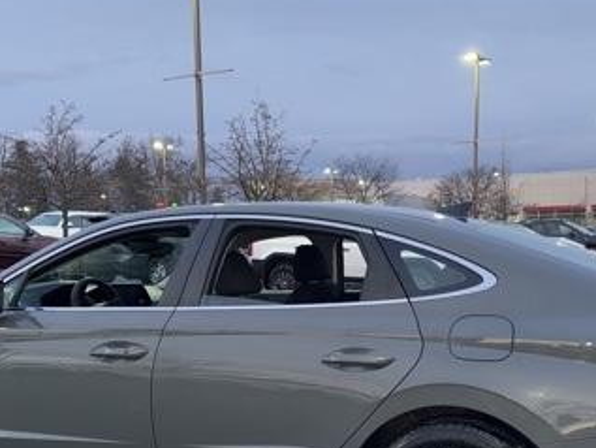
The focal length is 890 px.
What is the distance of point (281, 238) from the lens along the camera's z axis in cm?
400

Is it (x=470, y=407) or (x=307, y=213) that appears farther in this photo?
(x=307, y=213)

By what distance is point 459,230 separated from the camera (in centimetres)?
373

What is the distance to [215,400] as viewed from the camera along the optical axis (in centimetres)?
367

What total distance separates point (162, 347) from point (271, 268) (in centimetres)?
71

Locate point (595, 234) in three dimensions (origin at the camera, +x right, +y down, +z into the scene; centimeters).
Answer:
(1269, 47, 3802)

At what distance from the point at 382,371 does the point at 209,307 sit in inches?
33.4

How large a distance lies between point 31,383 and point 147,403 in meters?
0.65

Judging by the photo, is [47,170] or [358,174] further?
[358,174]

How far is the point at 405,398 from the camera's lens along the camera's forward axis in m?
3.36

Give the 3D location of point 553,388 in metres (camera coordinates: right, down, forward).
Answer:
(0.93, 0.60, 3.18)

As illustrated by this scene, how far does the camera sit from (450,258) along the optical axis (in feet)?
11.8

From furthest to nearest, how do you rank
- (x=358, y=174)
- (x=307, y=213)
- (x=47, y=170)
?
1. (x=358, y=174)
2. (x=47, y=170)
3. (x=307, y=213)

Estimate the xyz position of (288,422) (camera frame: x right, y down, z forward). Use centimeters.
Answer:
(-4, 81, 355)

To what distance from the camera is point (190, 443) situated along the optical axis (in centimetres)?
373

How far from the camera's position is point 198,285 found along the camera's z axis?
3912mm

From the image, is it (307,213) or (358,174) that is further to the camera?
(358,174)

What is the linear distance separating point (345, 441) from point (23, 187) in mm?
34466

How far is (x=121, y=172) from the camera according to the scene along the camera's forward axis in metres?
64.2

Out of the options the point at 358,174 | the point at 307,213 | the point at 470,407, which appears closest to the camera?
the point at 470,407

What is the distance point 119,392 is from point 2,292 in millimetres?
882

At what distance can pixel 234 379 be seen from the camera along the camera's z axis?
143 inches

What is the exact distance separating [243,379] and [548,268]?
1.30 meters
